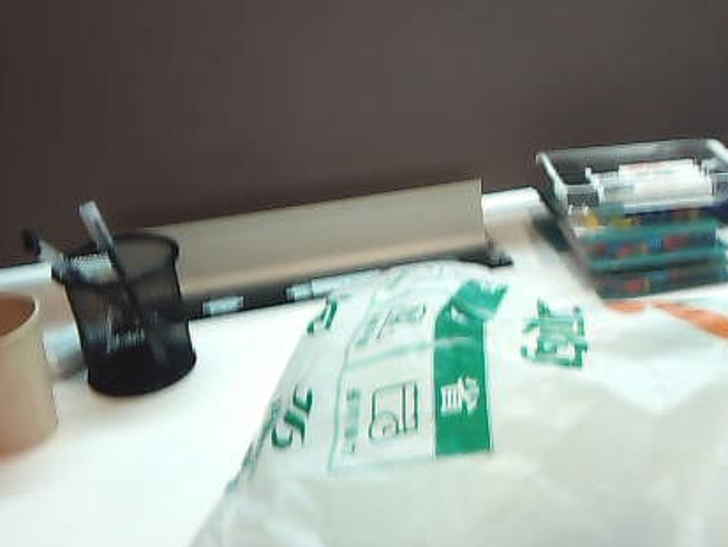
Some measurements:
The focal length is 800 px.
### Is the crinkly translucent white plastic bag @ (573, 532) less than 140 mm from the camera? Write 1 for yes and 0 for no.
0

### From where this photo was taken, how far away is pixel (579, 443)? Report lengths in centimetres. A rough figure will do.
about 29 cm

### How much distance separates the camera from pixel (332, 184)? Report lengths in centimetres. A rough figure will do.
about 82 cm

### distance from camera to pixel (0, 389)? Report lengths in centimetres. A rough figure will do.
about 55 cm

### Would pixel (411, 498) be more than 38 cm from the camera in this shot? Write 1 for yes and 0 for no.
0

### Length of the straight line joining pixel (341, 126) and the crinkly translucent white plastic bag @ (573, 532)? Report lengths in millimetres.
about 575 mm

